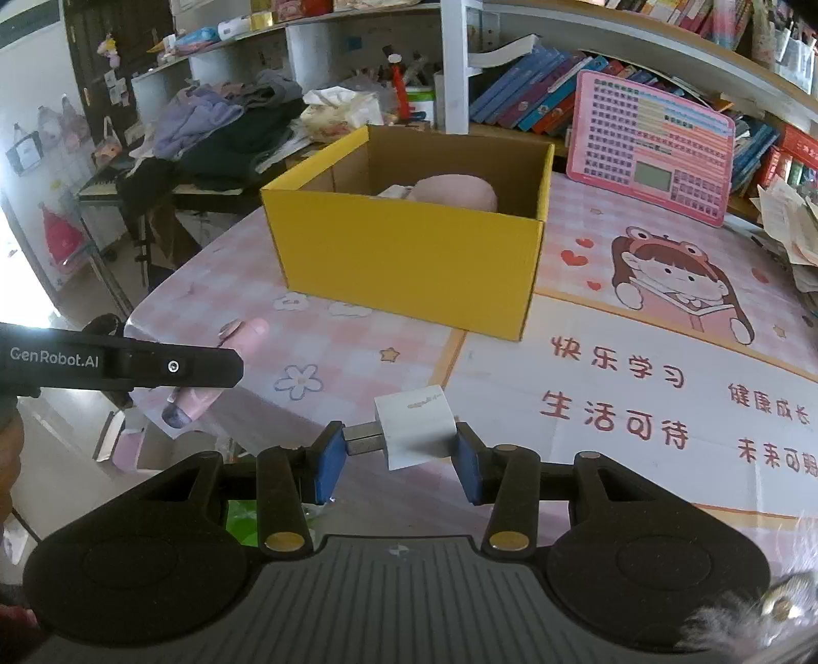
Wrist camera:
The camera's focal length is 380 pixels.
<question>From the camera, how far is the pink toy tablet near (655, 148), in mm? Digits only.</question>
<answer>486</answer>
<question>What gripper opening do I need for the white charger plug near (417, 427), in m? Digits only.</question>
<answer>0.026</answer>
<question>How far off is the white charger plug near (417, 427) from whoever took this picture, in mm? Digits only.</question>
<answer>131</answer>
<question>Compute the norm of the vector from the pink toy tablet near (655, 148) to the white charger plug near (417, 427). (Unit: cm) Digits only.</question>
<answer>67.4</answer>
